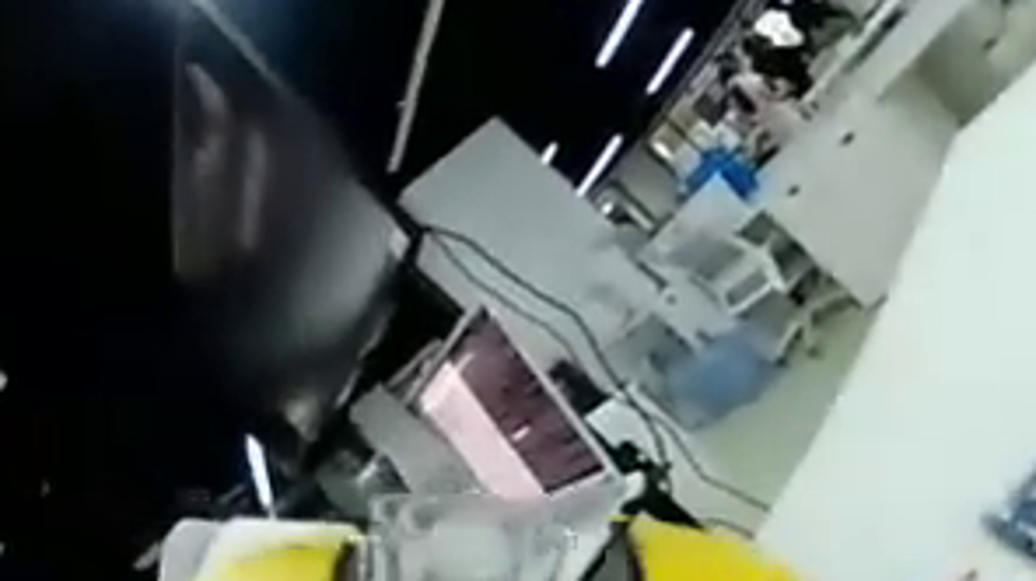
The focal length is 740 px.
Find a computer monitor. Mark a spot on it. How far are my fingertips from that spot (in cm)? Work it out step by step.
Where the fingertips would meet: pixel (548, 510), depth ≈ 12.8 cm
Computer monitor: pixel (488, 404), depth ≈ 82.9 cm
Forward = object depth − fingertip depth = 82.9 − 12.8 = 70.1 cm
Right of the fingertips ≈ -1.0 cm
Down from the fingertips ≈ 16.8 cm
Straight-line distance = √(forward² + right² + down²) = √(70.1² + (-1.0)² + 16.8²) = 72.1 cm
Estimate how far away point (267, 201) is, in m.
0.74
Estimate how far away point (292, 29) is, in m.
3.11
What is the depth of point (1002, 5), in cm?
349.2
